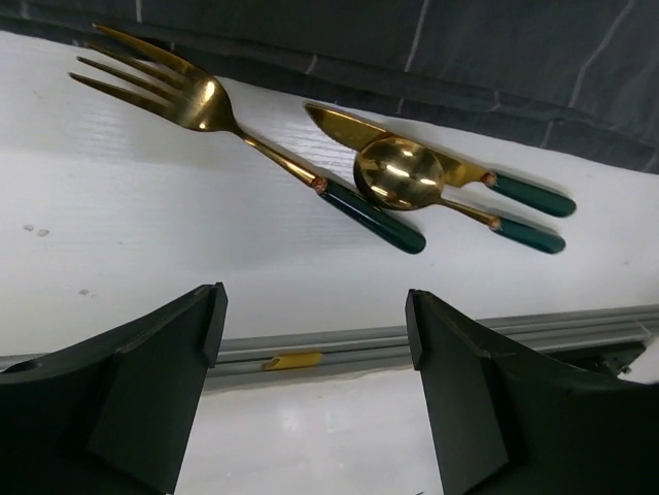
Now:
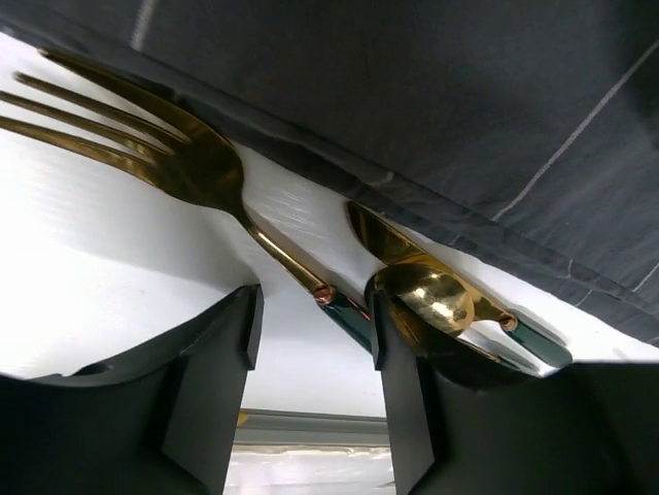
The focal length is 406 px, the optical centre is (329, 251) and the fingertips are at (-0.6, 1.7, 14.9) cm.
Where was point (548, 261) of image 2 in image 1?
[471, 95]
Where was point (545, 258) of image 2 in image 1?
[467, 93]
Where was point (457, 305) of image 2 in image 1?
[437, 175]
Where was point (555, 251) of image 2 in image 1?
[474, 85]
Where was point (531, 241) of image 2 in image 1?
[449, 82]
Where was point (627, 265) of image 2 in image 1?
[550, 84]
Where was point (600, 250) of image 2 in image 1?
[517, 75]
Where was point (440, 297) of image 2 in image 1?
[419, 172]
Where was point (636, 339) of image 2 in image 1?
[631, 170]
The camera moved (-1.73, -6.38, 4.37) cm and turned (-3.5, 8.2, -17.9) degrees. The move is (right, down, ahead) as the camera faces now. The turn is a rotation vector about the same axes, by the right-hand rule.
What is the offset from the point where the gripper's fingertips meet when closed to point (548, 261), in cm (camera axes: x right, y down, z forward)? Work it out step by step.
In image 1: (471, 95)
Lens distortion: small
With the camera's turn undone = (471, 95) rotated by (3.5, -8.2, 17.9) degrees = (455, 116)
Disparity in y = 116 − 261 = -145 px
Pixels from centre = 116 − 251 = -135 px
Depth = (focal length × move down − pixels from centre × move ahead) ÷ disparity = (406 × (-6.38) − (-135) × 4.37) ÷ (-145) = (-2590.28 − (-589.95)) ÷ (-145) = -2000.33 ÷ (-145) = 13.8 cm
Right of the camera = (x − centre x) × depth ÷ focal length = (548 − 329) × 13.8 ÷ 406 = 7.4 cm
Down from the camera = (y − centre y) × depth ÷ focal length = (261 − 251) × 13.8 ÷ 406 = 0.3 cm
From the fingertips = (right, down, depth) − fingertips = (7.4, 0.3, 13.8) − (-0.6, 1.7, 14.9) = (8.0, -1.4, -1.1) cm
Between the fingers? no
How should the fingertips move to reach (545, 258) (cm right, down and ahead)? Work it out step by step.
In image 1: (467, 93)
Lens distortion: small
With the camera's turn undone = (467, 93) rotated by (3.5, -8.2, 17.9) degrees = (452, 113)
Disparity in y = 113 − 258 = -145 px
Pixels from centre = 113 − 251 = -138 px
Depth = (focal length × move down − pixels from centre × move ahead) ÷ disparity = (406 × (-6.38) − (-138) × 4.37) ÷ (-145) = (-2590.28 − (-603.06)) ÷ (-145) = -1987.22 ÷ (-145) = 13.7 cm
Right of the camera = (x − centre x) × depth ÷ focal length = (545 − 329) × 13.7 ÷ 406 = 7.3 cm
Down from the camera = (y − centre y) × depth ÷ focal length = (258 − 251) × 13.7 ÷ 406 = 0.2 cm
From the fingertips = (right, down, depth) − fingertips = (7.3, 0.2, 13.7) − (-0.6, 1.7, 14.9) = (7.9, -1.5, -1.2) cm
Between the fingers? no
